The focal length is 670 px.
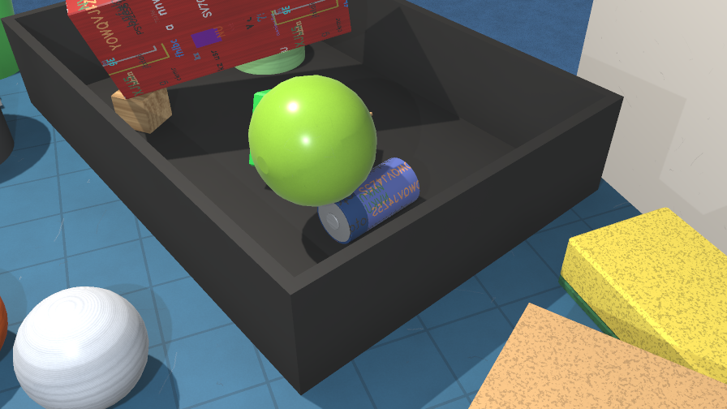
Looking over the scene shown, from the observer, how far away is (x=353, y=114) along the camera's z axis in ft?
1.207

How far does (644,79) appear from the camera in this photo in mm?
863

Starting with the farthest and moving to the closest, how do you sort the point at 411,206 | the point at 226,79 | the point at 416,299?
the point at 226,79 → the point at 411,206 → the point at 416,299

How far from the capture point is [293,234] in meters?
0.435

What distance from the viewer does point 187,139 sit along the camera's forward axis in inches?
20.44

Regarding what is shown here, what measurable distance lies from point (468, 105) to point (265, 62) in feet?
0.606

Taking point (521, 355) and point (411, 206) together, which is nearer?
point (521, 355)

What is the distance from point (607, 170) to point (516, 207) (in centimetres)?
63.3

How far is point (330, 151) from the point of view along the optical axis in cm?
36.0

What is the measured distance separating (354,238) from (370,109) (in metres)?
0.166

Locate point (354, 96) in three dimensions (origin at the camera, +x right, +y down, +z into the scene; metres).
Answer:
(-0.005, -0.061, 0.379)

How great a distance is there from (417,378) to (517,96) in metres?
0.231

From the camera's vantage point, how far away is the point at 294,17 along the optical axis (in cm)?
48.8

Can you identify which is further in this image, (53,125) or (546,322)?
(53,125)

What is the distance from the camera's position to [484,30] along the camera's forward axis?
2.694 m

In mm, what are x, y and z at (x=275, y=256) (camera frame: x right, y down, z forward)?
(-55, 33, 419)

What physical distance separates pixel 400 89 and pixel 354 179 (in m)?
0.219

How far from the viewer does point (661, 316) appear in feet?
1.107

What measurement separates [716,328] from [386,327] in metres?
0.166

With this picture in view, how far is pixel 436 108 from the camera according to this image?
1.815 feet

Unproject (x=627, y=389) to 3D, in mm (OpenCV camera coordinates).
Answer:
(102, 71, 260)

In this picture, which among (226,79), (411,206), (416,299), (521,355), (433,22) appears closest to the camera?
(521,355)

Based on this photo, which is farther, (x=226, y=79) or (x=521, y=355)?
(x=226, y=79)
